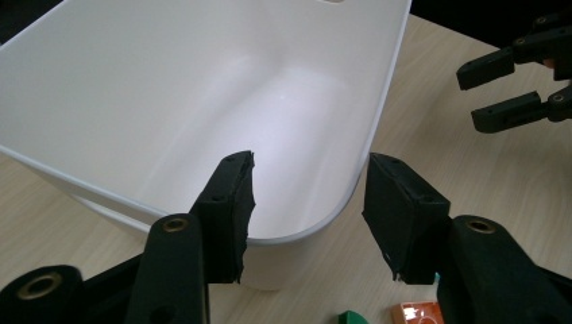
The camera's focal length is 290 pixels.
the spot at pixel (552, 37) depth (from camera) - 213 mm
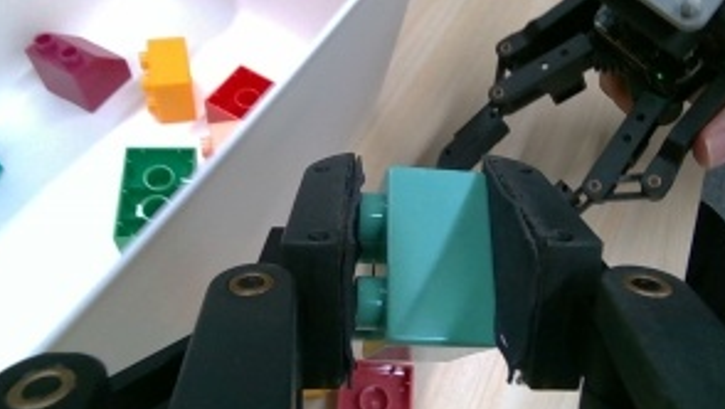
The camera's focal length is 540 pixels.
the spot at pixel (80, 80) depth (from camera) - 264 mm
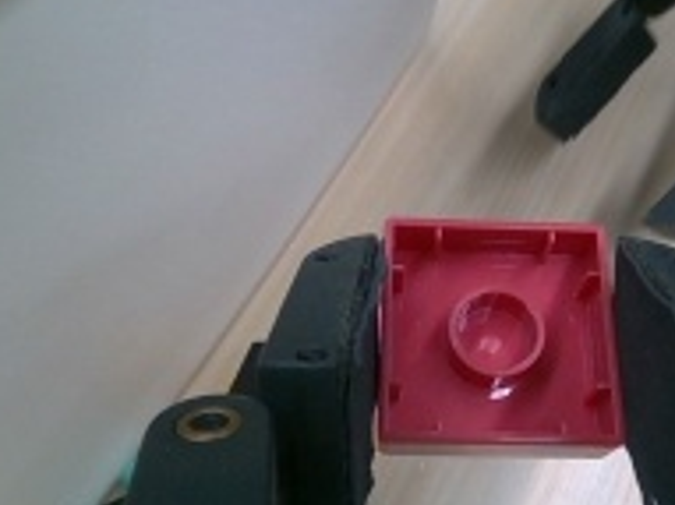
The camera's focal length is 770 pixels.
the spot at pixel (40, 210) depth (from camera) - 108 mm
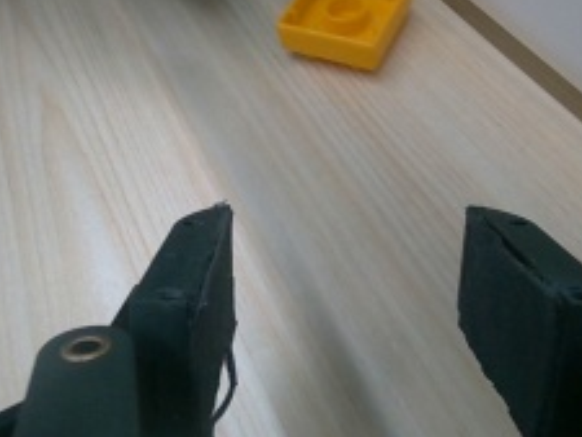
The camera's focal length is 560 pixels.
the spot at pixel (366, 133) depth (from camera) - 158 mm
